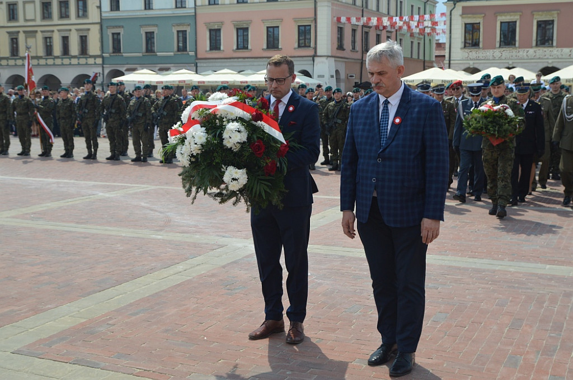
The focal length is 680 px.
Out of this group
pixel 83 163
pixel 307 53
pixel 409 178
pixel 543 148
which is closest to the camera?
pixel 409 178

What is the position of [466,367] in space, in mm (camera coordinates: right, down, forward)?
(1186, 1174, 4477)

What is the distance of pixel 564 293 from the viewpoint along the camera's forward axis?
619cm

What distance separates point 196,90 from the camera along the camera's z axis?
21938 millimetres

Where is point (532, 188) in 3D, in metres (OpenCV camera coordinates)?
(4.73, -0.03, 13.02)

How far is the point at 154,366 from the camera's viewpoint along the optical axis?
178 inches

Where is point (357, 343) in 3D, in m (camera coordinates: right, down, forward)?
(0.52, 1.12, 4.96)

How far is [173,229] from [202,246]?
3.81ft

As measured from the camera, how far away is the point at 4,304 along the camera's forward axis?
5.89m

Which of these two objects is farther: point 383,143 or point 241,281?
point 241,281

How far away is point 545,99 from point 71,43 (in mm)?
48500

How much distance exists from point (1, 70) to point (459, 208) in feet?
181

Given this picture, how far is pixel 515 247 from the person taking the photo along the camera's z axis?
8.16 metres

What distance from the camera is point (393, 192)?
4.29 m

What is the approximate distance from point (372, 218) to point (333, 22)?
45.1m

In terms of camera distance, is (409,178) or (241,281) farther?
(241,281)

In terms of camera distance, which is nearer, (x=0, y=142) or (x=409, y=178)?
(x=409, y=178)

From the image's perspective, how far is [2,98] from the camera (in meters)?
20.7

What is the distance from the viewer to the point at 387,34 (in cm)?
5728

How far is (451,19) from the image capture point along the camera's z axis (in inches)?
1763

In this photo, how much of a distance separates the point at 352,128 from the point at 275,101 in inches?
28.9

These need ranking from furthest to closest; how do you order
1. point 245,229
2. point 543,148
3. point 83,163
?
point 83,163, point 543,148, point 245,229

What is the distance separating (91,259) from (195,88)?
1659cm
